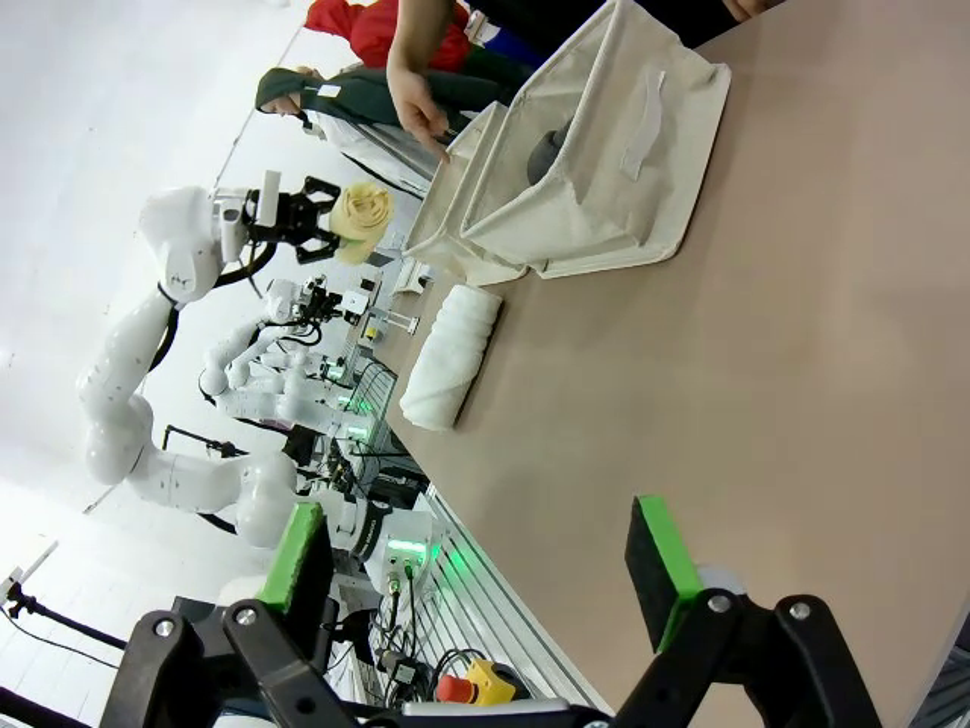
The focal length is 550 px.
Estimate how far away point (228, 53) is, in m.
4.01
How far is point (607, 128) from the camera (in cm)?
40.0
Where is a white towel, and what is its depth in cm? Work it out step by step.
Location: (452, 352)
Endpoints: (419, 427), (481, 290)
Size in pixels = √((481 − 419)² + (427 − 290)²) = 150 px
True size ≈ 20.9 cm
Depth = focal length × true size / size in pixels = 550 × 20.9 / 150 = 76.6 cm
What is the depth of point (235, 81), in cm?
407.7
